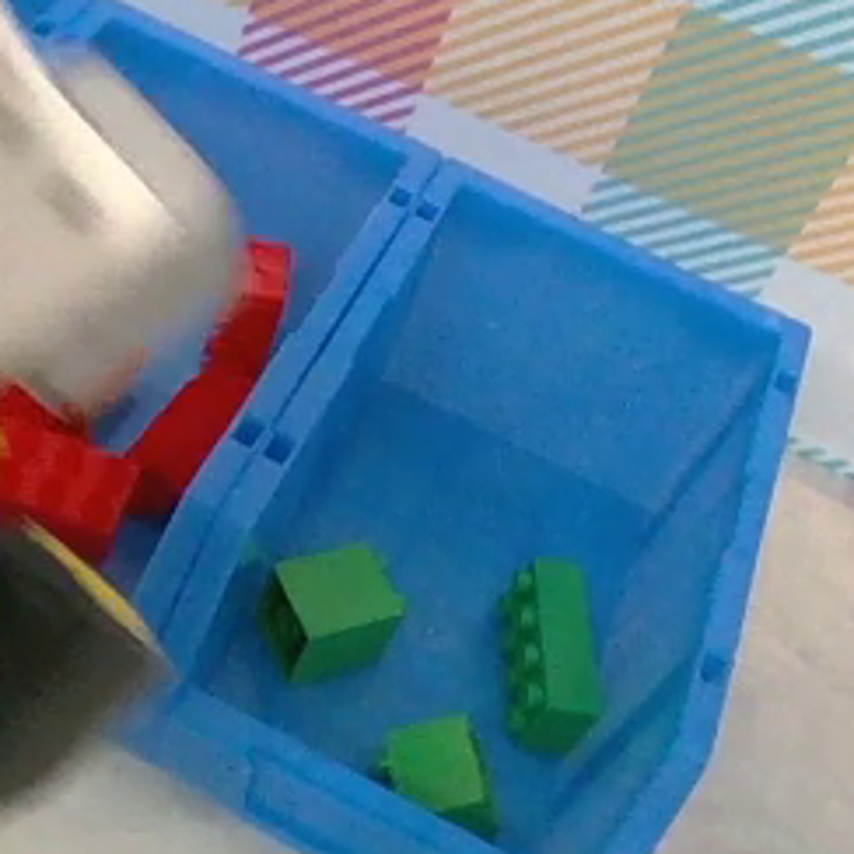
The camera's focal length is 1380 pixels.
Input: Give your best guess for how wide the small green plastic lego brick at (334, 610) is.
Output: About 4.8 cm.
